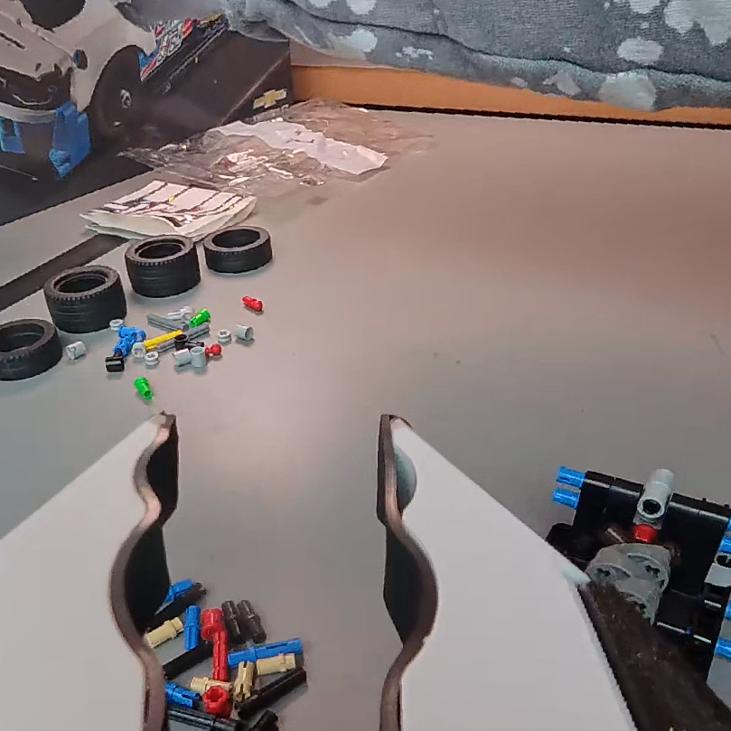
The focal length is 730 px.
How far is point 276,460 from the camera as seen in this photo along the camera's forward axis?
11.91 inches

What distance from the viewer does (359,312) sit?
41.5 centimetres

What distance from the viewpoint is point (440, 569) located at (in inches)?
3.73

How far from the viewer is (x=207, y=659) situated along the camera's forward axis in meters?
0.213

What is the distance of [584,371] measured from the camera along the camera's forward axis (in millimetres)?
355

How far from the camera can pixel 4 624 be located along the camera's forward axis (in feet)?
0.255

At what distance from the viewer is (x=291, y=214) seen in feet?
1.808
